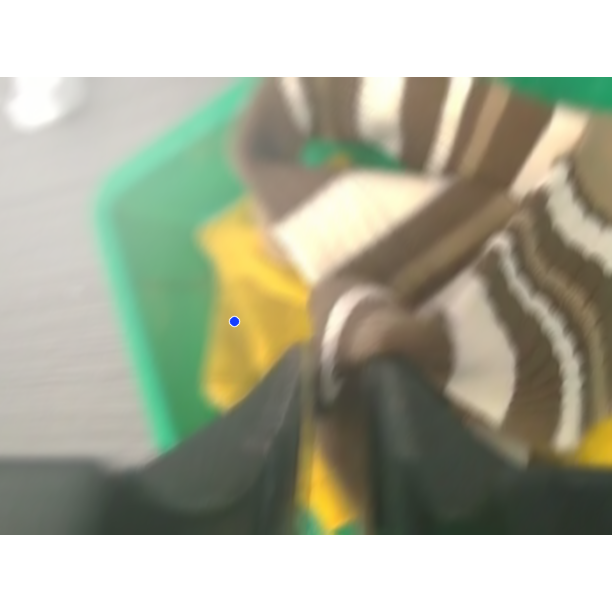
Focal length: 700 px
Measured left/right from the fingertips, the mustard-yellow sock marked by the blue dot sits 0.05m to the left.
